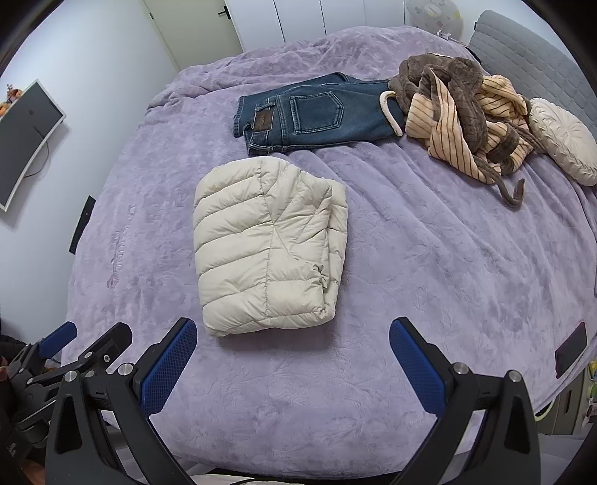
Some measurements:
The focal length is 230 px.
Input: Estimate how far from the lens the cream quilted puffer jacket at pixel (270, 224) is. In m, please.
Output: 0.33 m.
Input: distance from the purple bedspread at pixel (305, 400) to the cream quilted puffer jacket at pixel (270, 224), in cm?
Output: 26 cm.
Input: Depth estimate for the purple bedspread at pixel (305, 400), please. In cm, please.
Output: 29 cm.
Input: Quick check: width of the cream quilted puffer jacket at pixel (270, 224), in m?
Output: 0.23 m.
